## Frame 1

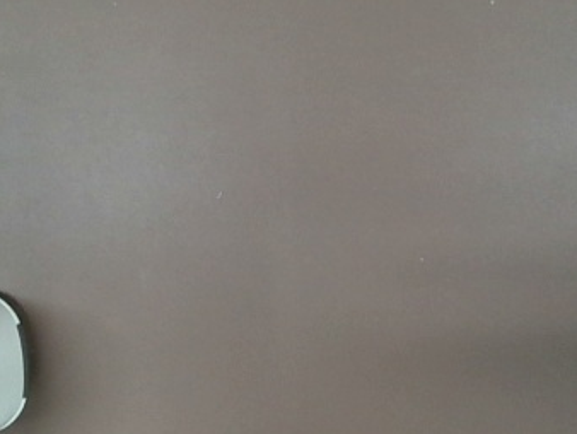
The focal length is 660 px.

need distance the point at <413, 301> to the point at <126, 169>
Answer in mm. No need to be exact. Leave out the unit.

292

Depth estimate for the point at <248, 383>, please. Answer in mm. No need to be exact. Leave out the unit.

618

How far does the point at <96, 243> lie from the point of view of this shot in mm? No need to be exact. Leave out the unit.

618

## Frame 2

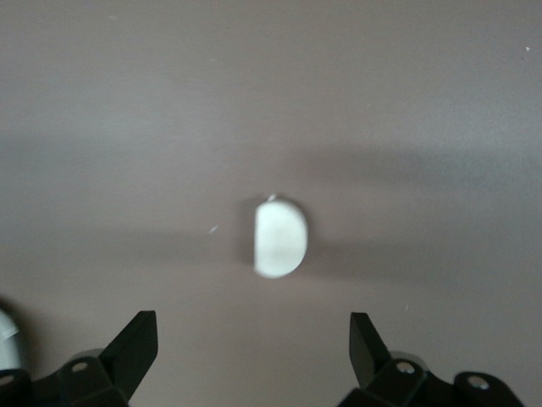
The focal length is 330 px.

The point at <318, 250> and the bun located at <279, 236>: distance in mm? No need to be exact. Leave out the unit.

48

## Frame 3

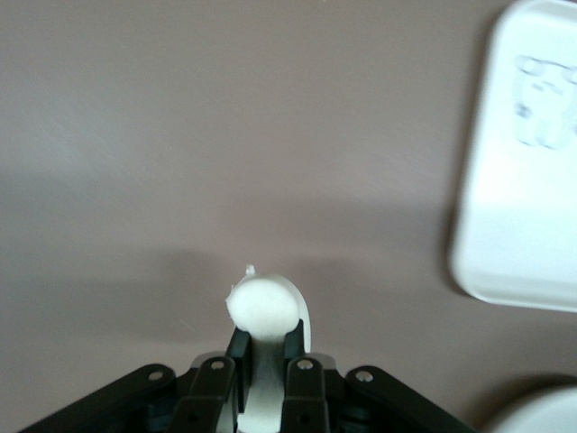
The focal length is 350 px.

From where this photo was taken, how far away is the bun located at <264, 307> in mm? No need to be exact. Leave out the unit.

143

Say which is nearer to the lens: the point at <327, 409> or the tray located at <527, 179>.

point at <327, 409>

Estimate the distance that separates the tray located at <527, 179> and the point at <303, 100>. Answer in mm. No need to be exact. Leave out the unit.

180

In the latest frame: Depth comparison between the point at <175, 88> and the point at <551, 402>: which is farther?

point at <551, 402>

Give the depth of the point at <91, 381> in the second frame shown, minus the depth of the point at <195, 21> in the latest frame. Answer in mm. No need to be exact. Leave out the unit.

-127

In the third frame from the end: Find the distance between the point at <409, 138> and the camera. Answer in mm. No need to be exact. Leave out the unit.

610

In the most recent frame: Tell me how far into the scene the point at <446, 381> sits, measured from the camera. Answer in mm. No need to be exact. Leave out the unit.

274

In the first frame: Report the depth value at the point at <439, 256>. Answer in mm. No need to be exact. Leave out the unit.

612

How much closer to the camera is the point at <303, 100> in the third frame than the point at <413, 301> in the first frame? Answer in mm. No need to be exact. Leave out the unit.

376

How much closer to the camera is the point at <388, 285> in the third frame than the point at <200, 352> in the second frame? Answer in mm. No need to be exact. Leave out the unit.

67

